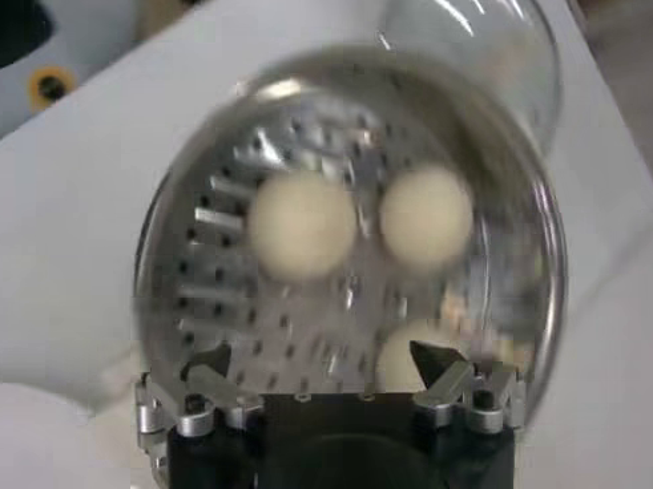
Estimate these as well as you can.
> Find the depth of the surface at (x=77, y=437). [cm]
37.6 cm
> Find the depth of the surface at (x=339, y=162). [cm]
33.8 cm
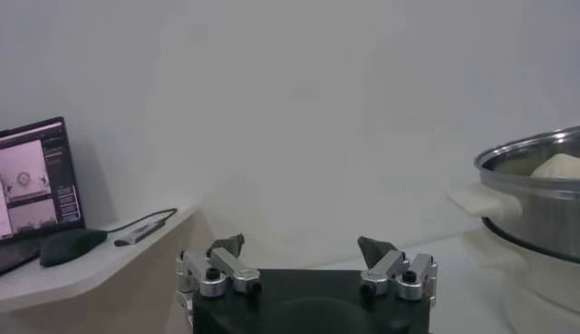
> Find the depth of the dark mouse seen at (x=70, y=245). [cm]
45.6 cm
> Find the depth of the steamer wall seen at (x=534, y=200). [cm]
27.2 cm
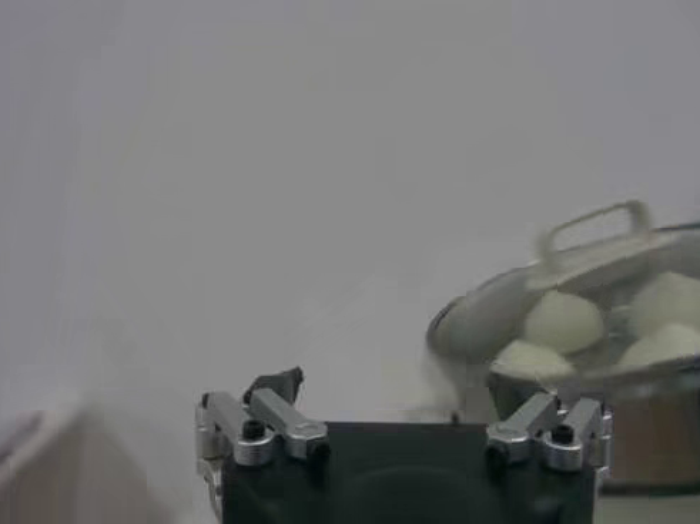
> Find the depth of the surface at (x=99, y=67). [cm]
64.5 cm
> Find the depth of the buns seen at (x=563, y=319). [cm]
42.0 cm
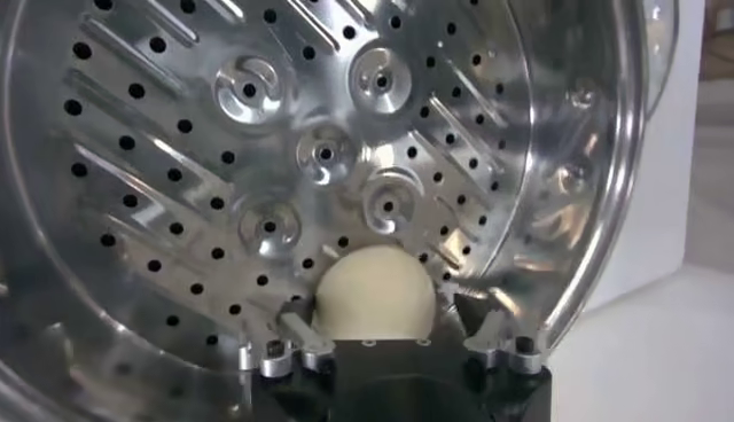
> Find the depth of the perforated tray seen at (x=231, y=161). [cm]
19.9 cm
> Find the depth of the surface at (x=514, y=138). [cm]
25.4 cm
